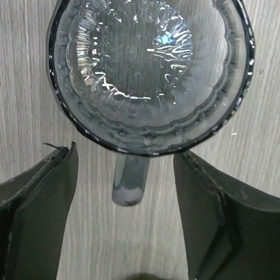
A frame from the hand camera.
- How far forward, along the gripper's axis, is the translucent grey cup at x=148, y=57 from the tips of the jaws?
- About 7.2 cm along the axis.
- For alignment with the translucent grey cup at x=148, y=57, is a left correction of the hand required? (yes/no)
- no
